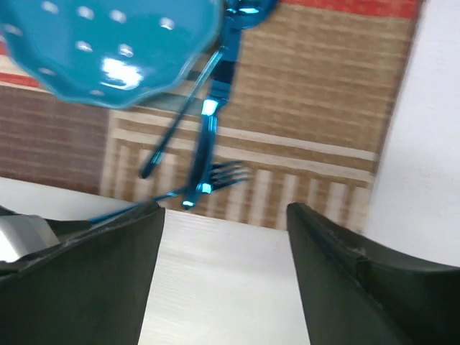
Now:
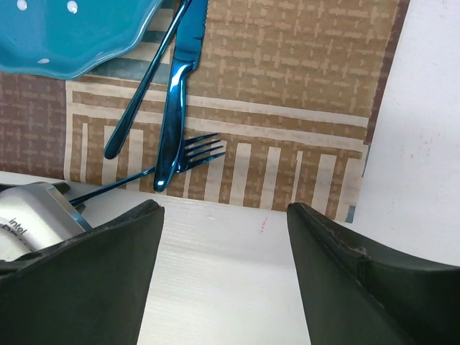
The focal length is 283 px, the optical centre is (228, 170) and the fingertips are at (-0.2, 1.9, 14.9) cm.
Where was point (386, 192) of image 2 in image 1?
[390, 219]
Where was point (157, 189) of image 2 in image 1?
[184, 207]
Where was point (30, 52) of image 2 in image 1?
[84, 85]
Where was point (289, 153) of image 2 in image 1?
[303, 180]
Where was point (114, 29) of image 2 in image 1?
[158, 68]
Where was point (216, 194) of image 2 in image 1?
[236, 214]
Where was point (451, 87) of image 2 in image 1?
[447, 129]
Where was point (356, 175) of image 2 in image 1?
[363, 202]
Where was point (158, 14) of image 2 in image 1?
[199, 58]
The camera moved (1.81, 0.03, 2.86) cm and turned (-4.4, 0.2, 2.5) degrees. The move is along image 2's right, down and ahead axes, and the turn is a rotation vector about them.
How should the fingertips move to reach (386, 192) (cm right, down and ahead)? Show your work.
Same point in image 1: (390, 219)
Lens distortion: small
Without the rotation = (390, 219) rotated by (4.4, -0.2, -2.5) degrees = (389, 190)
Parallax in x = 389 - 386 = 3 px, too small to triangulate
Estimated depth ≈ 22.9 cm
Right of the camera = (x - centre x) * depth / focal length = (386 - 228) * 22.9 / 283 = 12.8 cm
Down from the camera = (y - centre y) * depth / focal length = (192 - 170) * 22.9 / 283 = 1.8 cm
From the fingertips = (right, down, depth) - fingertips = (12.8, 1.8, 22.9) - (-0.2, 1.9, 14.9) = (13.0, -0.1, 8.0) cm
Is that point where the fingertips would close? no
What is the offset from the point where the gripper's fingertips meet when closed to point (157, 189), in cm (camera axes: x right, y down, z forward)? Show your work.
Same point in image 1: (184, 207)
Lens distortion: small
Without the rotation = (184, 207) rotated by (4.4, -0.2, -2.5) degrees = (184, 187)
Parallax in x = 184 - 157 = 27 px
Pixels from centre = 184 - 228 = -44 px
Depth = (focal length * move right - pixels from centre * move ahead) / parallax = (283 * 1.81 - (-44) * 2.86) / 27 = (512.23 - (-125.84)) / 27 = 638.07 / 27 = 23.6 cm
Right of the camera = (x - centre x) * depth / focal length = (157 - 228) * 23.6 / 283 = -5.9 cm
Down from the camera = (y - centre y) * depth / focal length = (189 - 170) * 23.6 / 283 = 1.6 cm
From the fingertips = (right, down, depth) - fingertips = (-5.9, 1.6, 23.6) - (-0.2, 1.9, 14.9) = (-5.7, -0.3, 8.7) cm
Is that point where the fingertips would close? no
